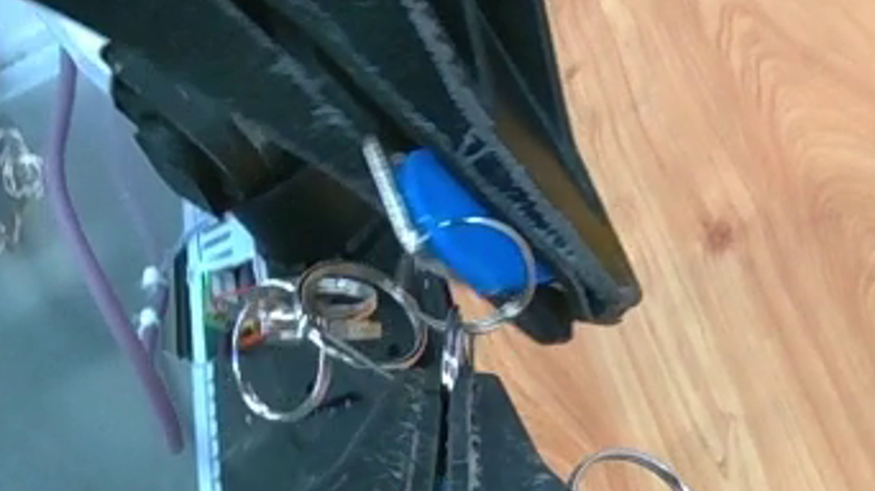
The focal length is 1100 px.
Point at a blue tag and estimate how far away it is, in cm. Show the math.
Position in the image: (474, 249)
Edge pixels: (397, 164), (513, 293)
Apparent span = sqrt((513 - 397)**2 + (293 - 164)**2) = 173 px
True span ~ 2.6 cm
Depth = focal length * true span / apparent span = 1100 * 2.6 / 173 = 16.5 cm
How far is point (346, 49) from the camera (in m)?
0.147
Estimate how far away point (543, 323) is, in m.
0.171
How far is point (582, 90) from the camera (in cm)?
53.0
